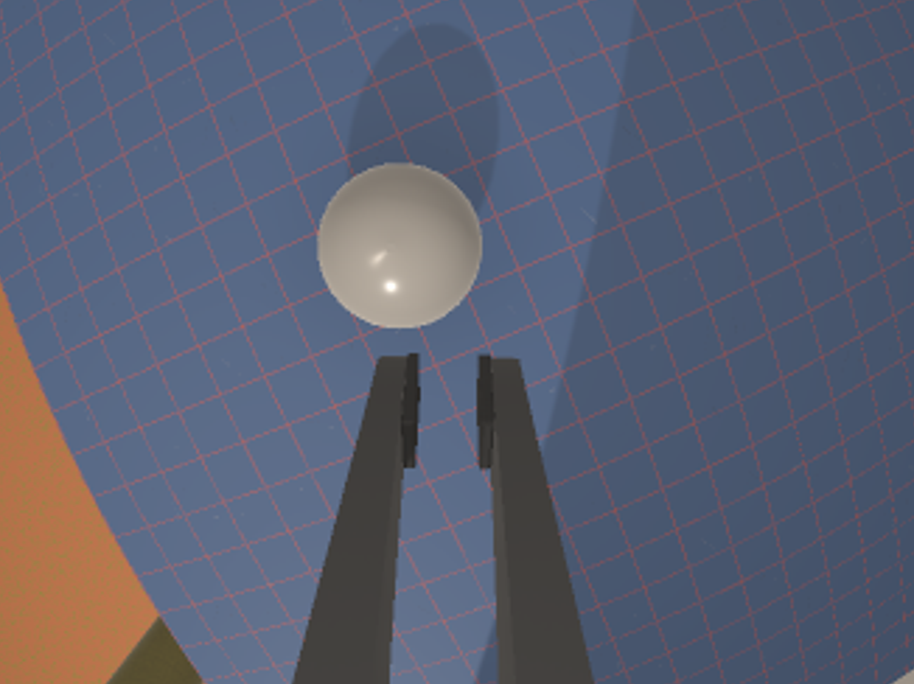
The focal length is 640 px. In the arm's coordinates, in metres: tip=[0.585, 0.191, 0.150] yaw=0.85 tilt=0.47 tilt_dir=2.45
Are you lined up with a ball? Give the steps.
Ball: pixel (399, 245)
Going straight down, the gripper lands at: (455, 300)
Error right in the image ≈ -0.017 m
Error up in the image ≈ 0.018 m
Image right, in the arm's axes = (cos(yaw), sin(yaw)) = (cos(0.85), sin(0.85)) = (0.660, 0.751)
Image up, in the arm's axes = (-sin(yaw), cos(yaw)) = (-0.751, 0.660)
Move = error right × image right + error up × image up = -0.017 × (0.660, 0.751) + 0.018 × (-0.751, 0.660) = (-0.025, -0.001) m
New position = tip + move = (0.585, 0.191) + (-0.025, -0.001) = (0.560, 0.190) m
Distance to move = √((-0.025)² + (-0.001)²) = 0.025 m
Lined up (within 0.02 m)? 0.025 ≥ 0.02, so no
